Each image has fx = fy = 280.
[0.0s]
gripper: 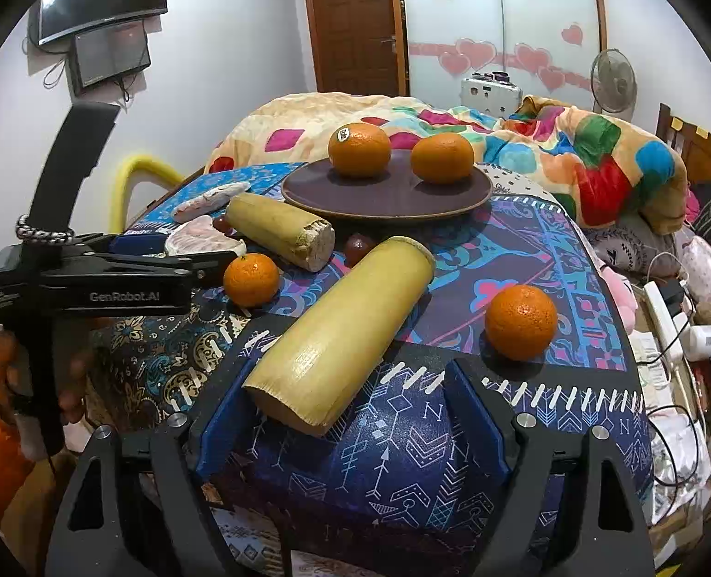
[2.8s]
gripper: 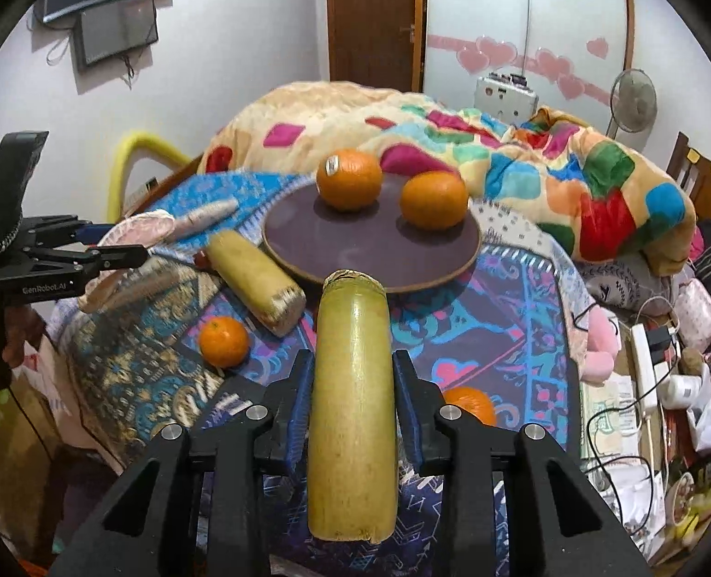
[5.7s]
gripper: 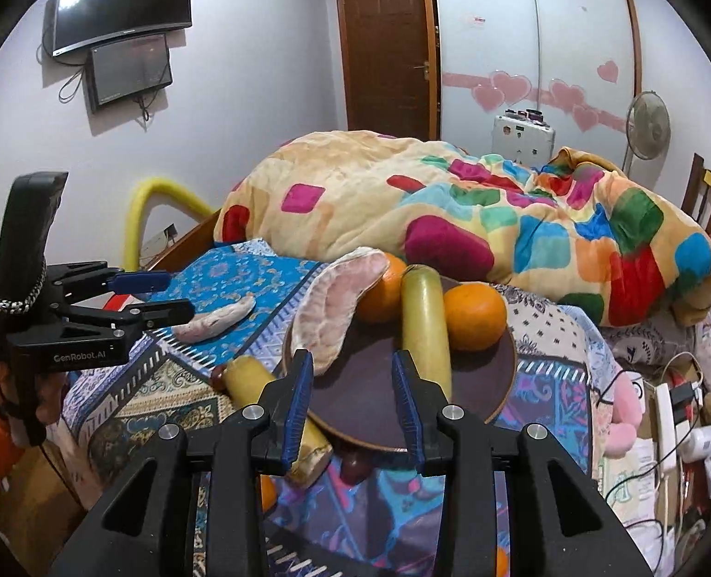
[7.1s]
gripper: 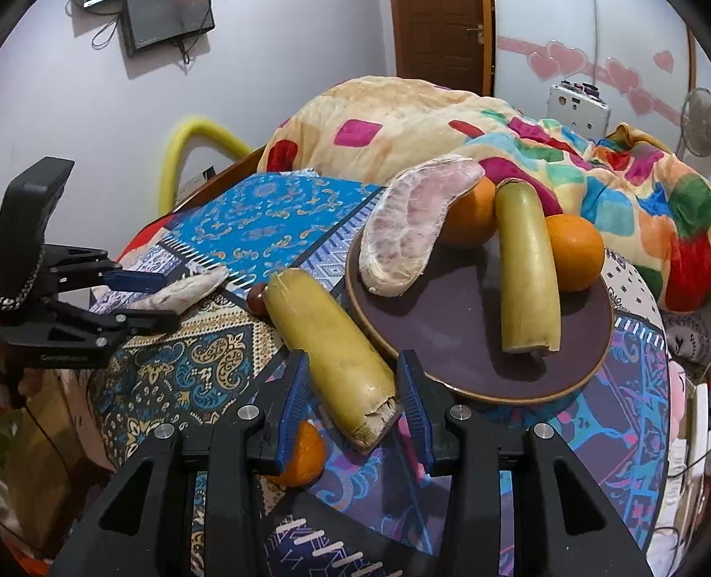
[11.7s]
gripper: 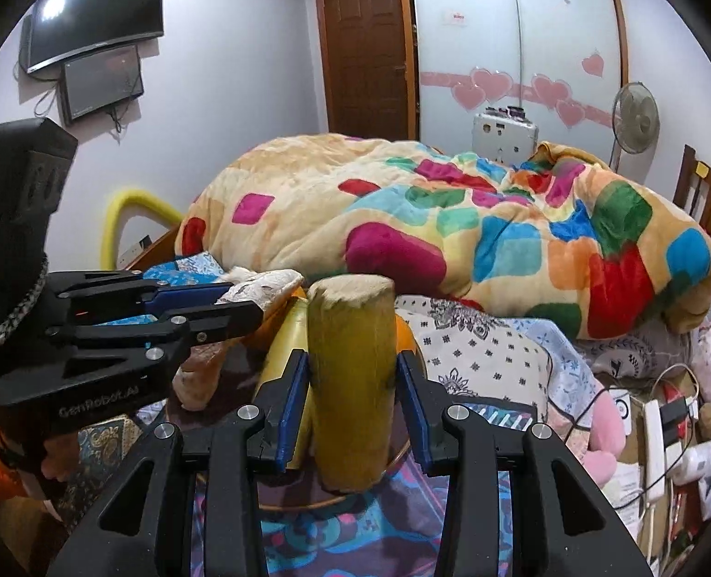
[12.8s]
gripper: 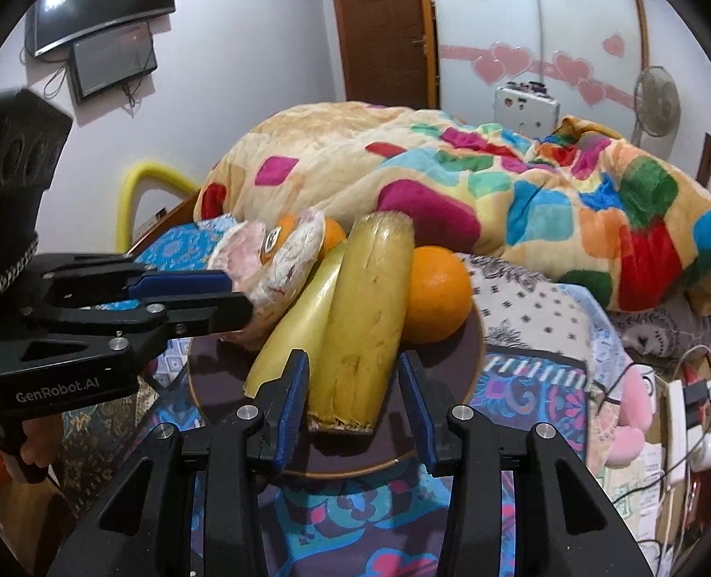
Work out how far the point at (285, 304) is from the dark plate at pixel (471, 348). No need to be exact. 11 centimetres.
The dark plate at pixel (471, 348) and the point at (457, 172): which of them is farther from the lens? The point at (457, 172).
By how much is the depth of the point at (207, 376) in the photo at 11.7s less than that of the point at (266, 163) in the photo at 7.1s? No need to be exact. 50 centimetres.
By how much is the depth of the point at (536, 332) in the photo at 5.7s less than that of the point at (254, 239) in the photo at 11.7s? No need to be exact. 28 centimetres.
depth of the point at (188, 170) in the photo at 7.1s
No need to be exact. 105 centimetres.
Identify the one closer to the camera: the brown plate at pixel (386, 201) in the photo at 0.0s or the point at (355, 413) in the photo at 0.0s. The point at (355, 413) in the photo at 0.0s.
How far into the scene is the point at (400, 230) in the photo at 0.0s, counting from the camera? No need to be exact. 21 centimetres.
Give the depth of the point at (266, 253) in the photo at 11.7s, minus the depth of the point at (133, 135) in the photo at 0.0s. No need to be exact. -38 centimetres.
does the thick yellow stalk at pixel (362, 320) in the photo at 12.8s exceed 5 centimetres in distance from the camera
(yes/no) Yes.
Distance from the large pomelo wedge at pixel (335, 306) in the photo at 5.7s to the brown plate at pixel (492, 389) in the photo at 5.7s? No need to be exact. 14 centimetres.
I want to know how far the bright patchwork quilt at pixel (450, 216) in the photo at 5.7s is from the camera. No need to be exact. 46 centimetres.
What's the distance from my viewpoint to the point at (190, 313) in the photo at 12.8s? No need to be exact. 10 centimetres.
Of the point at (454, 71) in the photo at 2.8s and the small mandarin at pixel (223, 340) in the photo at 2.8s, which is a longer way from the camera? The point at (454, 71) in the photo at 2.8s.
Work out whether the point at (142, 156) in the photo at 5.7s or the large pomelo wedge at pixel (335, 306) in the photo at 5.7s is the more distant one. The point at (142, 156) in the photo at 5.7s.
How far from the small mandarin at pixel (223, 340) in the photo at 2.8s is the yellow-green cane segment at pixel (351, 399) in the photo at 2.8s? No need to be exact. 10 centimetres.
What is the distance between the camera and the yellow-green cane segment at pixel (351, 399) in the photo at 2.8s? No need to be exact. 9 centimetres.
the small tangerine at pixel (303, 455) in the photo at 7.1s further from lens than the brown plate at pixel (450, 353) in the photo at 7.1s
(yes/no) No.
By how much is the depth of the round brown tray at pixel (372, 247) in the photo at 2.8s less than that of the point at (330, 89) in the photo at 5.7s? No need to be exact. 197 centimetres.
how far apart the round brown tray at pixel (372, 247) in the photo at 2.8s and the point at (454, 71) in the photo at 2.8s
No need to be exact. 198 centimetres.
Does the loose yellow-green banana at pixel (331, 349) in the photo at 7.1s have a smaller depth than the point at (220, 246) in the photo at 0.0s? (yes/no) Yes.
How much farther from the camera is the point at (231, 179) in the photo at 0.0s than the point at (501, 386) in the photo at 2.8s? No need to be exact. 20 centimetres.
